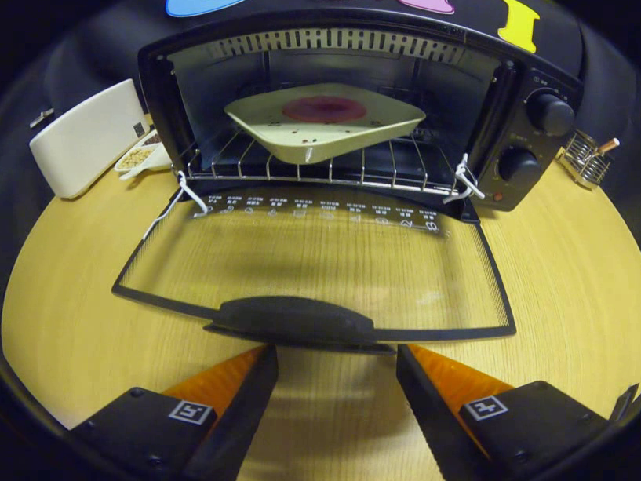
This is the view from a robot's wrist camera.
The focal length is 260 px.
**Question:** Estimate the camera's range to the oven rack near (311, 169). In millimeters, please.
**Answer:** 209 mm.

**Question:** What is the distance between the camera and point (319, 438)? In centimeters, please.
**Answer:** 11.4 cm.

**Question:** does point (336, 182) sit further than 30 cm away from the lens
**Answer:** No.

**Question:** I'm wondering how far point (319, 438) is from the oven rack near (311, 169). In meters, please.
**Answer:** 0.231 m.

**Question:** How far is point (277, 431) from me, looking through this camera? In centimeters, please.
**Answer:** 11.8 cm.

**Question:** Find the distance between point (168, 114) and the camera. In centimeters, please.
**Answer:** 16.7 cm.

